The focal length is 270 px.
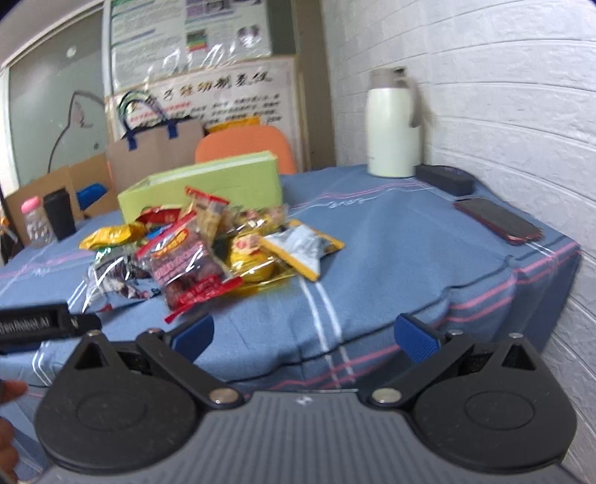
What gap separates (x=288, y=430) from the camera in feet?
0.15

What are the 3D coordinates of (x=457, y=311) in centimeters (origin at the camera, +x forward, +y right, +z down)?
(21.7, 13.3, 5.6)

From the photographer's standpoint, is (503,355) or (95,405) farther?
(503,355)

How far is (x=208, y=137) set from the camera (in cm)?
91.5

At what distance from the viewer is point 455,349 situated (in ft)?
0.24

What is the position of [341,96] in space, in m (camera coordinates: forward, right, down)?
(1.071, 0.147, -0.663)

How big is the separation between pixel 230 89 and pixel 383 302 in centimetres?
124.6

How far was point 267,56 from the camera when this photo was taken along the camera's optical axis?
3.462ft

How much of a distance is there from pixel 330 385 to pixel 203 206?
0.23m

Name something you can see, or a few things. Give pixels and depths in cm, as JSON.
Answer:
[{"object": "white thermos jug", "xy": [391, 123], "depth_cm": 55.0}, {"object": "phone", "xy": [499, 219], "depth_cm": 33.3}, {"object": "dark case", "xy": [444, 178], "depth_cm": 48.9}]

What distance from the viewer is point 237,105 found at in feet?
3.75

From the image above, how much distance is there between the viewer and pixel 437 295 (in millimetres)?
227

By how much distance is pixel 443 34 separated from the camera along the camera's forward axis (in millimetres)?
406

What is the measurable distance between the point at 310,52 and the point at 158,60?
2.410 ft

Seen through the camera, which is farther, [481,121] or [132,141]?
[132,141]

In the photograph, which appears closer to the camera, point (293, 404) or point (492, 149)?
point (293, 404)

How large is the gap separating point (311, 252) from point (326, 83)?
1201 millimetres

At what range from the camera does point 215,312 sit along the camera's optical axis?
9.46 inches
